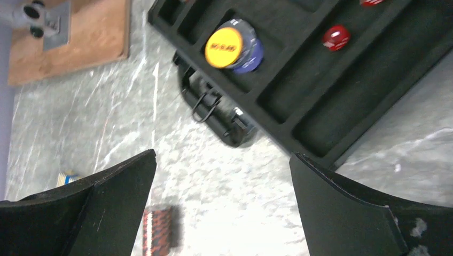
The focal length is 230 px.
Along the tool's pointing axis, how far past the tip is the wooden board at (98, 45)?
A. 33.3 centimetres B. 127.2 centimetres C. 17.0 centimetres D. 65.1 centimetres
A.

do i go right to grab the wooden board?
A. No B. Yes
A.

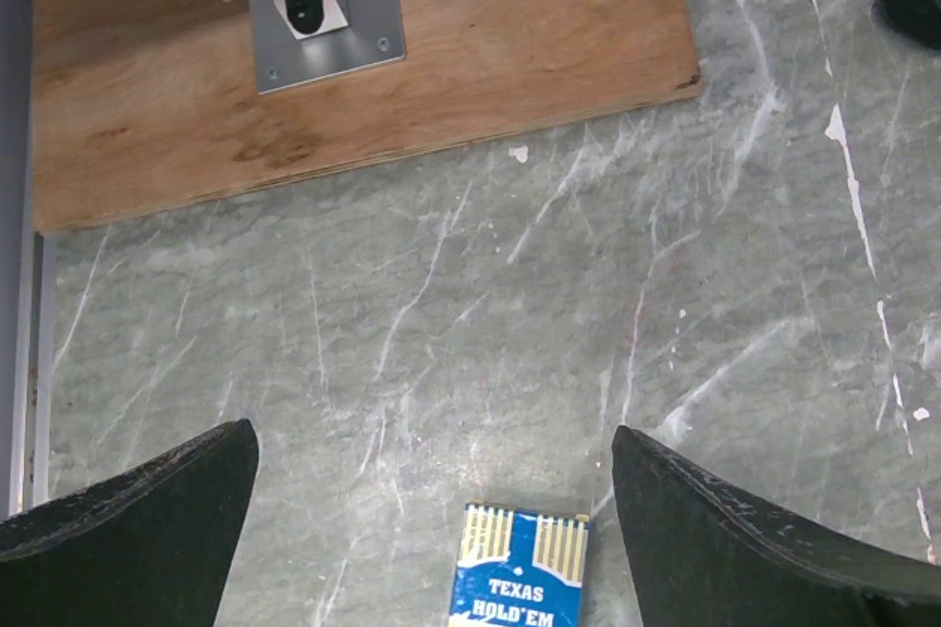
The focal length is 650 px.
Along the tool's pointing axis, how far past the tip is the small metal base plate at (293, 60)?
A. 59.7 centimetres B. 193.1 centimetres C. 107.4 centimetres D. 33.2 centimetres
D.

do i go right to grab the small metal base plate at (293, 60)?
A. No B. Yes
A.

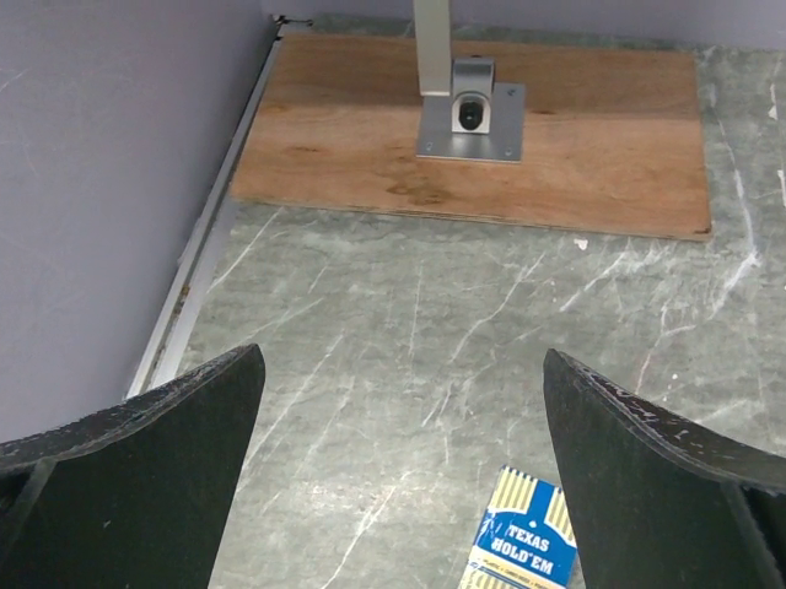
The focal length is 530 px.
Along the tool's pointing axis, how far past the tip is the wooden board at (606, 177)?
A. 166.7 centimetres B. 31.5 centimetres C. 95.6 centimetres D. 54.9 centimetres
B.

do i go right to grab the wooden board?
A. No B. Yes
B.

